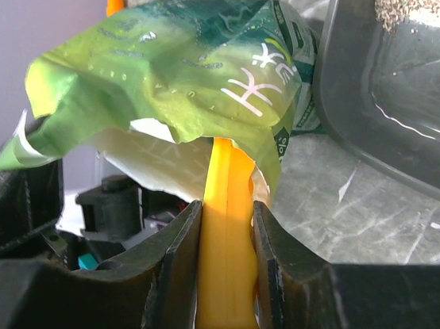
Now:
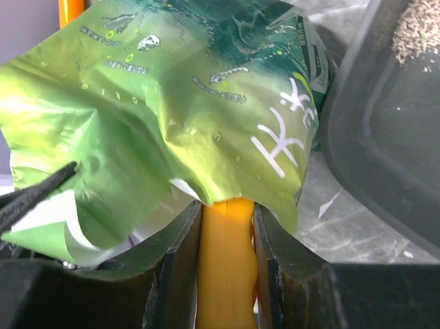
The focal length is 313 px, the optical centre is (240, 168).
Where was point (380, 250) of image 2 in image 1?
[405, 226]
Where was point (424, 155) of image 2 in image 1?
[428, 114]
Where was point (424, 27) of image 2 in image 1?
out of view
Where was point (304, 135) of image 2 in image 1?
[280, 84]
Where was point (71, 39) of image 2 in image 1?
[89, 36]
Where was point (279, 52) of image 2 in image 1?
[253, 27]
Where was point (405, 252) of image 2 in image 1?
[432, 223]
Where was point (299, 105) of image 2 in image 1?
[269, 61]
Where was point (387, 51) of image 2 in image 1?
[373, 22]
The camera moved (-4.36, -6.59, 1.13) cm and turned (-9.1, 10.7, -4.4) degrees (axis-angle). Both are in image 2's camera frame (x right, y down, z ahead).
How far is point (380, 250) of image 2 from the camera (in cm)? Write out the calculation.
In image 1: (405, 226)
Lens distortion: small
Without the rotation = (405, 226) rotated by (9.1, -10.7, 4.4) degrees = (331, 182)
Shift in y = 182 - 250 = -68 px
Pixels from centre = 182 - 168 = 14 px
Depth = (focal length * move down - pixels from centre * move ahead) / shift = (313 * (-6.59) - 14 * 1.13) / (-68) = (-2062.67 - 15.82) / (-68) = -2078.49 / (-68) = 30.6 cm
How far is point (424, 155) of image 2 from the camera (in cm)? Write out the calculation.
In image 1: (428, 114)
Lens distortion: small
Without the rotation = (428, 114) rotated by (9.1, -10.7, 4.4) degrees = (366, 80)
Shift in y = 80 - 155 = -75 px
Pixels from centre = 80 - 168 = -88 px
Depth = (focal length * move down - pixels from centre * move ahead) / shift = (313 * (-6.59) - (-88) * 1.13) / (-75) = (-2062.67 - (-99.44)) / (-75) = -1963.23 / (-75) = 26.2 cm
